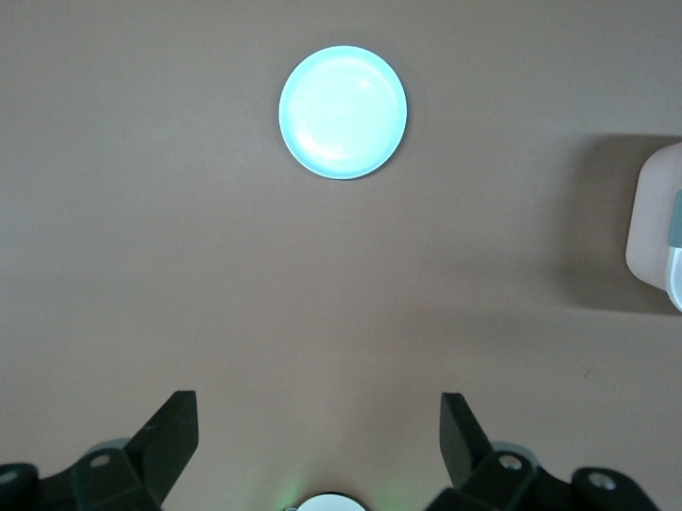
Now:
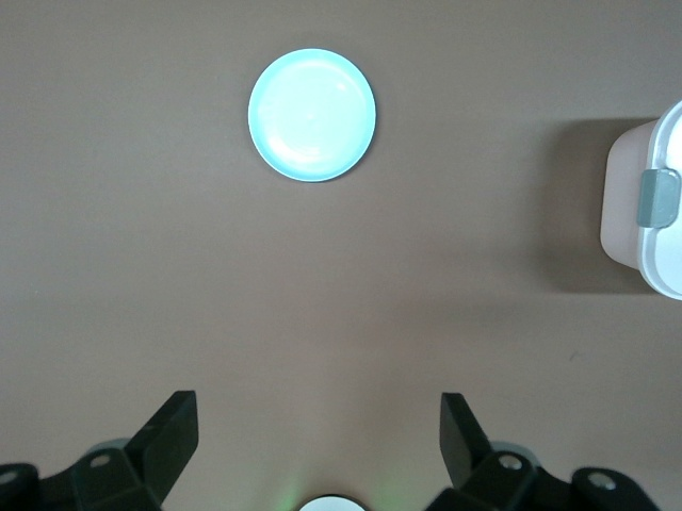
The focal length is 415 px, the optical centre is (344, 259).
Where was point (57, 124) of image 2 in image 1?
[90, 105]
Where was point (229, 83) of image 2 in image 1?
[262, 75]
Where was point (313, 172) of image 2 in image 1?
[340, 170]
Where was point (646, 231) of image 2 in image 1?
[676, 251]
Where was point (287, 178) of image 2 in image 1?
[313, 173]
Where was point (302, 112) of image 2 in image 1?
[332, 108]
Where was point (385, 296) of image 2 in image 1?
[402, 298]
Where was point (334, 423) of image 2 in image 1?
[341, 421]
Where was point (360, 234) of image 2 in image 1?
[382, 235]
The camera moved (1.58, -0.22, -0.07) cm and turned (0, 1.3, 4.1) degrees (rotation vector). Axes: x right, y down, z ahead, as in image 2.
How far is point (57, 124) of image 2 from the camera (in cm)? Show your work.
Same point in image 1: (90, 105)
Lens distortion: small
Without the rotation = (90, 105) rotated by (0, -1.3, -4.1) degrees = (66, 122)
Disparity in x = 66 − 57 = 9 px, too small to triangulate
Depth by eye ≈ 63.4 cm
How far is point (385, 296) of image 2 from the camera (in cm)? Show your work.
Same point in image 1: (402, 298)
Lens distortion: small
Without the rotation = (402, 298) rotated by (0, -1.3, -4.1) degrees = (395, 294)
Disparity in x = 395 − 385 = 10 px
Pixels from centre = 395 − 344 = 51 px
Depth = (focal length × move right − pixels from centre × move ahead) ÷ disparity = (415 × 1.58 − 51 × (-0.07)) ÷ 10 = (655.7 − (-3.57)) ÷ 10 = 659.27 ÷ 10 = 65.9 cm
